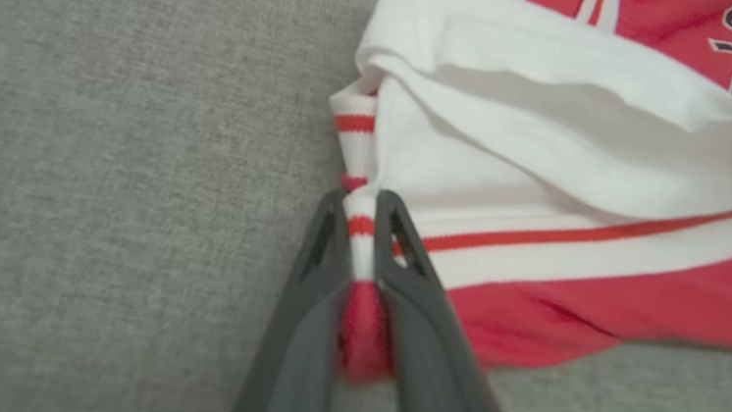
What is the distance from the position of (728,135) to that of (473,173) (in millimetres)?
71

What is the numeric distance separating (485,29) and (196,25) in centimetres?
7.4

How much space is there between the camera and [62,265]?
0.094 meters

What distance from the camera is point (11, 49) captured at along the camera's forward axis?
0.350 ft

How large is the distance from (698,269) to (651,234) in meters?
0.018

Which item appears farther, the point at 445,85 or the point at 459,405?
the point at 445,85

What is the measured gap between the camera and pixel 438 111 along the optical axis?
11.2cm

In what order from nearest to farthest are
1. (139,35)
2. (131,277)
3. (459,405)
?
(459,405)
(131,277)
(139,35)

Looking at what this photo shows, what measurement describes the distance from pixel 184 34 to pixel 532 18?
89 mm

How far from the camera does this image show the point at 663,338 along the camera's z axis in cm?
12.4

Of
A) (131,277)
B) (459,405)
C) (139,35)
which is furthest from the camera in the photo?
(139,35)

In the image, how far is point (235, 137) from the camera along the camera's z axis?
0.369 ft

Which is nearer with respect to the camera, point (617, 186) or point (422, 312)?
point (422, 312)

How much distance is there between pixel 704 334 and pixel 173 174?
139mm

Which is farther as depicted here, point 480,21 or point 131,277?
point 480,21

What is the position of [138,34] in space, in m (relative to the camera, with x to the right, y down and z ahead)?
(-0.056, -0.043, 0.117)

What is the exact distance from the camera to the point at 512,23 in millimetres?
119

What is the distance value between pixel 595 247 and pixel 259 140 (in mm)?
89

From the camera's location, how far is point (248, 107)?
0.382ft

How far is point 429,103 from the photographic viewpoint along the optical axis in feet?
0.367

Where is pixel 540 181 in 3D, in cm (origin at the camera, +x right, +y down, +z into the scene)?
(4.3, -0.6, 11.8)

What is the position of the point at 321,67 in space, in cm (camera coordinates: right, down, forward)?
(-1.2, -3.7, 12.7)

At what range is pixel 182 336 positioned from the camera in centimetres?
9.4
